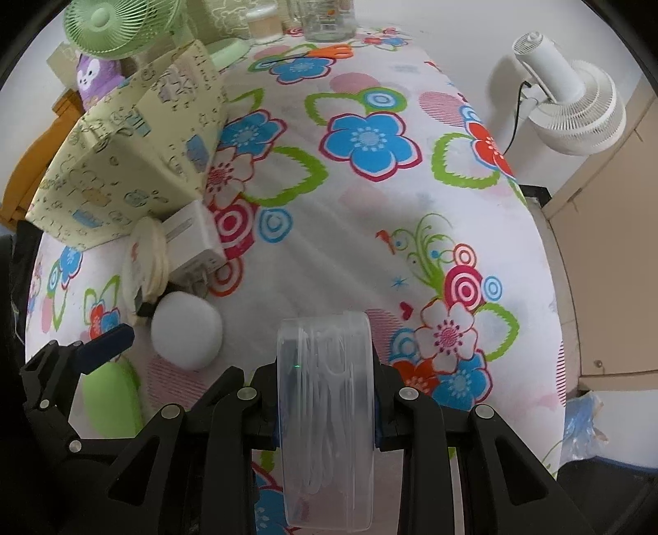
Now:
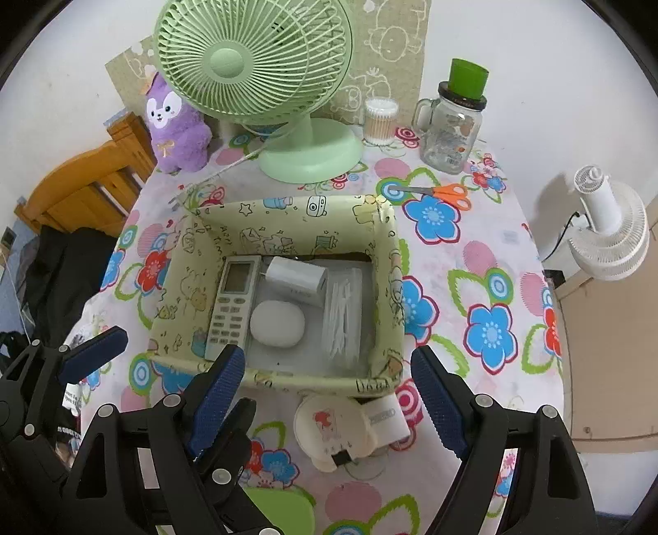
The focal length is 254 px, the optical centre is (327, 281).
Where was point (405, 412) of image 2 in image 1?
[226, 236]
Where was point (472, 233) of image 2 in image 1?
[348, 69]
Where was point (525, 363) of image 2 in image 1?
[441, 171]
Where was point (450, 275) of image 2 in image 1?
[309, 98]
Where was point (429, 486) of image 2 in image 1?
hidden
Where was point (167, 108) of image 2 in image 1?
[90, 72]
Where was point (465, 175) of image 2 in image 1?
[354, 40]
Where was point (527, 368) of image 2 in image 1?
[446, 178]
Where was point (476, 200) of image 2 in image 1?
[362, 51]
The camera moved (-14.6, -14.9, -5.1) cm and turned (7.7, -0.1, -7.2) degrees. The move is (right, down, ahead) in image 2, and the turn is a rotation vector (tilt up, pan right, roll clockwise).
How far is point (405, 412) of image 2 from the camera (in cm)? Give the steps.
Same point in image 1: (226, 236)
Lens distortion: too large to triangulate
Depth by eye: about 22.3 cm
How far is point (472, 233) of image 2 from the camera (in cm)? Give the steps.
Same point in image 1: (348, 69)
Lens distortion: too large to triangulate
Depth by eye: about 30.4 cm
